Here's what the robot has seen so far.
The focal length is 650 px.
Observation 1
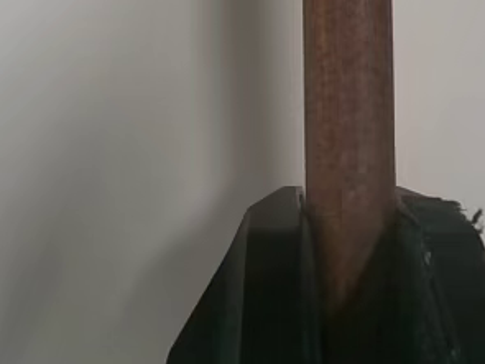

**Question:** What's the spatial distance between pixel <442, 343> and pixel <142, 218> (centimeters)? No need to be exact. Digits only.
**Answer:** 7

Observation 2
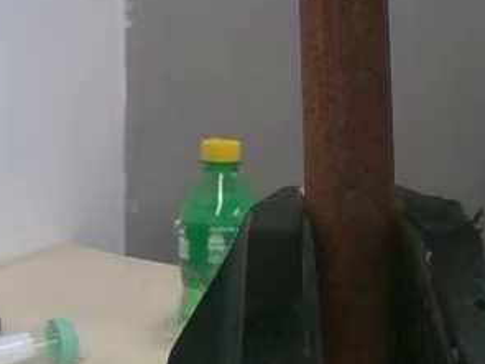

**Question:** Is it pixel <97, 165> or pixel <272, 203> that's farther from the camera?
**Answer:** pixel <97, 165>

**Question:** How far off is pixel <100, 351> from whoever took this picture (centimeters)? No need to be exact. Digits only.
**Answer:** 51

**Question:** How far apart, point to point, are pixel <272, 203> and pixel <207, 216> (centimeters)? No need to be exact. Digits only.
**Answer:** 41

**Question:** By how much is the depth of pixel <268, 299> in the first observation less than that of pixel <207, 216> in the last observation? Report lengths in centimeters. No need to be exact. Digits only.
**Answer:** 43

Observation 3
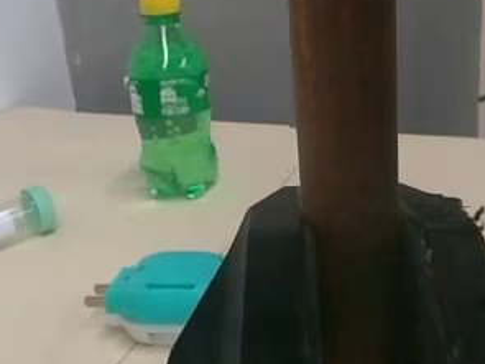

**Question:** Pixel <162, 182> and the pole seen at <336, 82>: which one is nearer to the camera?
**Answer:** pole seen at <336, 82>

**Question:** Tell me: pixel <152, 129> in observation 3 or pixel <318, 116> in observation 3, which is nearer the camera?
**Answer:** pixel <318, 116> in observation 3

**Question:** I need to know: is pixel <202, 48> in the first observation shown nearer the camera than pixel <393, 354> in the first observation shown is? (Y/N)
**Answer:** N

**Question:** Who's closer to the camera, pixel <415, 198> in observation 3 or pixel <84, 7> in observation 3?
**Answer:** pixel <415, 198> in observation 3

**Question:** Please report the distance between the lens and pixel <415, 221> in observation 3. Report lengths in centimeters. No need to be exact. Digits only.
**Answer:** 8

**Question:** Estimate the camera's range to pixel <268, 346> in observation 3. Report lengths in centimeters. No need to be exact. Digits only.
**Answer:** 6

